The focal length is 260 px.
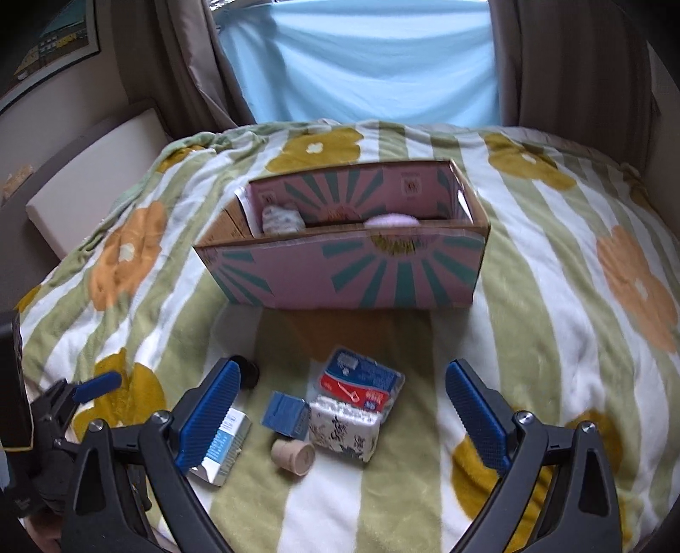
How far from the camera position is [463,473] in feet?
0.53

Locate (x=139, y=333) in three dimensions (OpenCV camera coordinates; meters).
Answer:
(-0.298, 0.063, 0.302)

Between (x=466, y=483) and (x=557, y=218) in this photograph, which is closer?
(x=466, y=483)

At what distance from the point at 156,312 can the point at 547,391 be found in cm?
49.8

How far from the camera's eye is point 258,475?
191 millimetres

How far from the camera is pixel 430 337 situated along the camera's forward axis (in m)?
0.24

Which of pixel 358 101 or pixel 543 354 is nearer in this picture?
pixel 543 354

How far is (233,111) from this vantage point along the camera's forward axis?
0.81 metres

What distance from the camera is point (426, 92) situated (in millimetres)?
698

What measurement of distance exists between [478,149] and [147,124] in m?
1.10

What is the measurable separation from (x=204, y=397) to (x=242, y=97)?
111.7 cm

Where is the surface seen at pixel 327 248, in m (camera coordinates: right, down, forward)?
(-0.011, -0.036, 0.220)

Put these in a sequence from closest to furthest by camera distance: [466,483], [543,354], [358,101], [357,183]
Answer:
[466,483]
[543,354]
[357,183]
[358,101]

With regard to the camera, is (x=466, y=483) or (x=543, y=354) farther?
(x=543, y=354)

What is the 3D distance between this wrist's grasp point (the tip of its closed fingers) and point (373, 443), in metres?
0.11

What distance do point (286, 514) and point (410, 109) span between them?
1.09 metres

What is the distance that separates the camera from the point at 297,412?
206 mm

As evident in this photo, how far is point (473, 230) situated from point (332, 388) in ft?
0.58

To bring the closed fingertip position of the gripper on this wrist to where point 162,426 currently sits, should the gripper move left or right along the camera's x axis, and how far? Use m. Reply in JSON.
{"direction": "left", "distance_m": 0.057}

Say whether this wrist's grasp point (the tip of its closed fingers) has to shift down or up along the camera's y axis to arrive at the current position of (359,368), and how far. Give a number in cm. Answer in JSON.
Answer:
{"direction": "down", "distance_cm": 3.1}

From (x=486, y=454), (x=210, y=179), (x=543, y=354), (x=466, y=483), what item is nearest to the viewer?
(x=486, y=454)

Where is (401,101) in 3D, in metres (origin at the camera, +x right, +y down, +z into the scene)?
(0.220, -0.685, 0.750)

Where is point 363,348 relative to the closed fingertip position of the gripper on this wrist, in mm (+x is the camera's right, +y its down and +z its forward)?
(21, 19, 123)

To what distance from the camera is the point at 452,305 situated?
9.55 inches

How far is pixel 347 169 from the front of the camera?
31.9cm

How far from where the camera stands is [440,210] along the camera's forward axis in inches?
13.10

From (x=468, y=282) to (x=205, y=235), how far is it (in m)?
0.28
